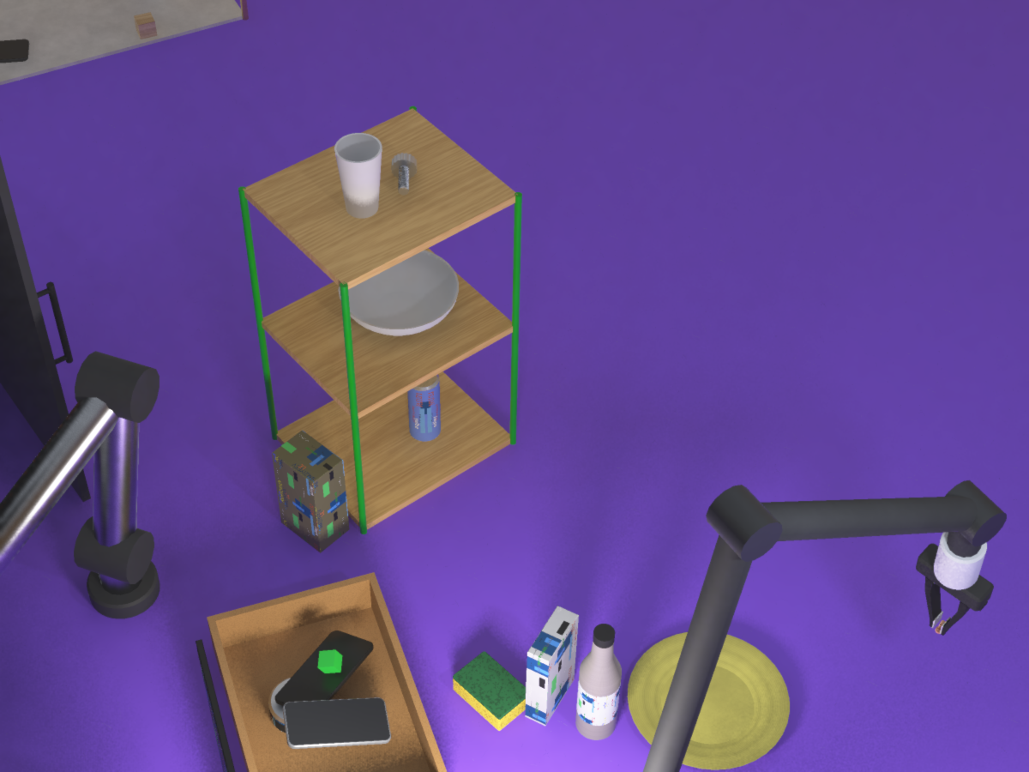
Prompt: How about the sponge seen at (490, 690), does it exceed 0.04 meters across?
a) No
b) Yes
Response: b

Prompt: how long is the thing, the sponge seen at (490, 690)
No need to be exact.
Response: 0.1 meters

